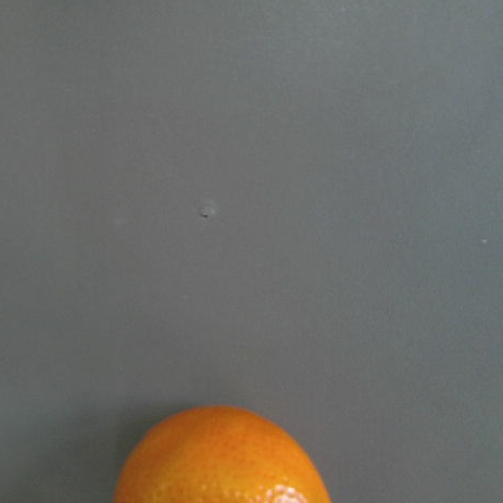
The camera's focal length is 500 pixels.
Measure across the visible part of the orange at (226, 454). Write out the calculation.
Actual size ~ 5.9 cm
Edges: (130, 454), (306, 454)
Size in pixels = 306 - 130 = 176 px
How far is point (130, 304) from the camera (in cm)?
19.5
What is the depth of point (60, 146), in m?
0.197
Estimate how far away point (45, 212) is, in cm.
19.7
